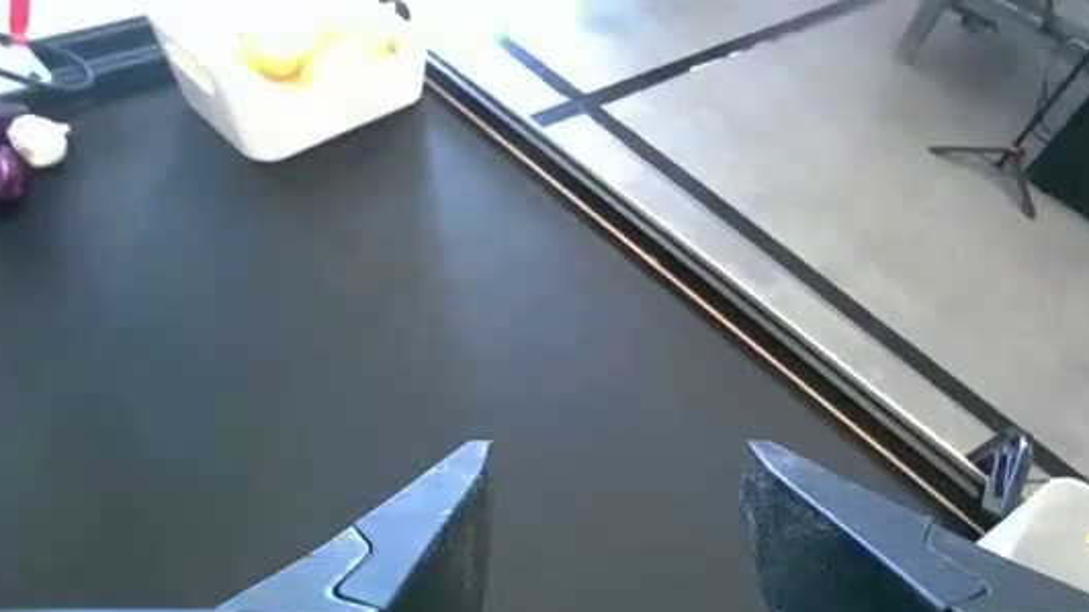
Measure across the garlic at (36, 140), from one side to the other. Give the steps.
Physical size ≈ 3.7 cm
Edge pixels: (31, 164), (42, 116)
Size in pixels = sqrt((42 - 31)^2 + (164 - 116)^2) = 49 px
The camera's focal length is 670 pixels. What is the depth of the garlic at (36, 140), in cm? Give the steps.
Distance from the camera = focal length * physical size / size in pixels = 670 * 3.7 / 49 = 50.6 cm
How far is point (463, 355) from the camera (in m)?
0.47
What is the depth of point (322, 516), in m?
0.38
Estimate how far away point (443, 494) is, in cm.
8.4
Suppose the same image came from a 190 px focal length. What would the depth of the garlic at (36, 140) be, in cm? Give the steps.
Distance from the camera = focal length * physical size / size in pixels = 190 * 3.7 / 49 = 14.3 cm
